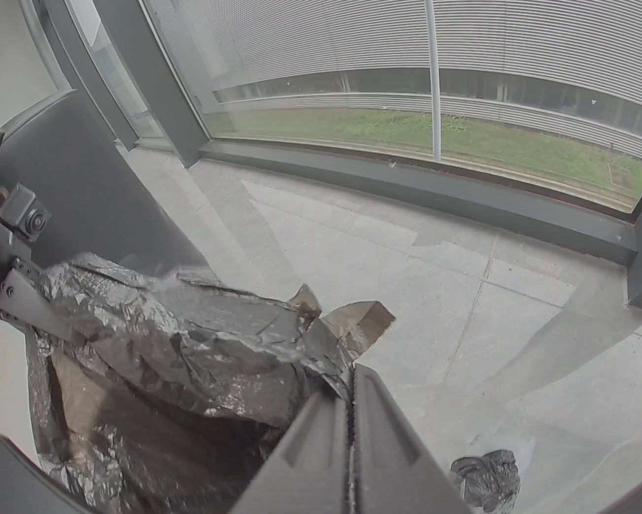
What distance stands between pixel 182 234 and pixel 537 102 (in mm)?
650

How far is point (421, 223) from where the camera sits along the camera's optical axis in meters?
0.47

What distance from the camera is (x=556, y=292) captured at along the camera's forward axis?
30.0 centimetres

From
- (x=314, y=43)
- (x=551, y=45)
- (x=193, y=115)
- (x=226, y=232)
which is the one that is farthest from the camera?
(x=193, y=115)

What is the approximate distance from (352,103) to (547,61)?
0.39 metres

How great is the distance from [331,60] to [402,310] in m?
0.50

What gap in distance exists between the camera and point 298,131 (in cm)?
67.5

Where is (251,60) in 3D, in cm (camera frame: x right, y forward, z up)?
(-19.5, 55.6, 50.9)

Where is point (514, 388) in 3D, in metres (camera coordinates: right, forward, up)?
(0.247, 0.260, -0.179)

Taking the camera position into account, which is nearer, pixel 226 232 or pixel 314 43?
pixel 314 43

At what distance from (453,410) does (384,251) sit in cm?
28.4

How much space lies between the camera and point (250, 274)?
0.53 metres

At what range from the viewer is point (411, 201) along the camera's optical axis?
1.649ft

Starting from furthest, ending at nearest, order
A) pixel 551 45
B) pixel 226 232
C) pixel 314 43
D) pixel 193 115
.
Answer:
1. pixel 193 115
2. pixel 226 232
3. pixel 314 43
4. pixel 551 45

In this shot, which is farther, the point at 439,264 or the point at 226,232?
the point at 226,232

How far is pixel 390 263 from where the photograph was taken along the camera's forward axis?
44.1 centimetres

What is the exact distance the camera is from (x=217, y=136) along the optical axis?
98.2 centimetres

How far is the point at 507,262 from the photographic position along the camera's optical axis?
36.2cm

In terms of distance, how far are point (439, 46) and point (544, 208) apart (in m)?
0.33

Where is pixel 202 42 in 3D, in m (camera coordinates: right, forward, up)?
(-0.382, 0.592, 0.640)

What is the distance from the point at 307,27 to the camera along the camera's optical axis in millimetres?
402

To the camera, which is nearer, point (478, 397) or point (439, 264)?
point (478, 397)

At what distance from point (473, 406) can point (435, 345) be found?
0.10 meters
